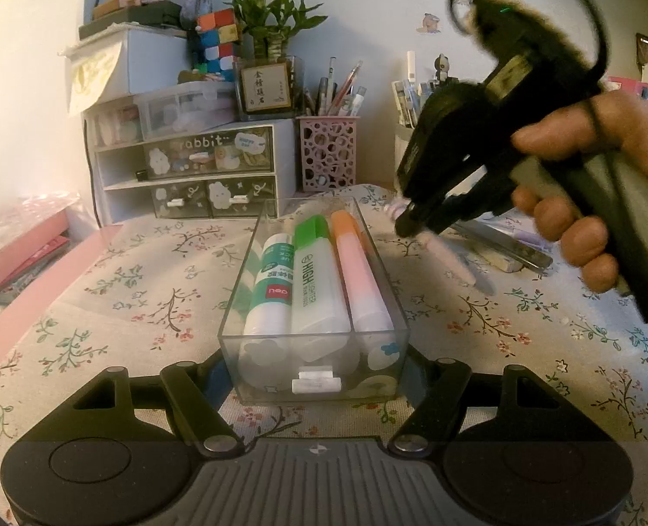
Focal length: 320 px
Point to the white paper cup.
not visible
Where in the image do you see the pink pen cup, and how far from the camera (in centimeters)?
(327, 151), 37.4 centimeters
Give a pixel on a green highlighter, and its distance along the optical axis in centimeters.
(316, 285), 14.0 centimeters
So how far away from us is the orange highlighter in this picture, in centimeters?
14.4
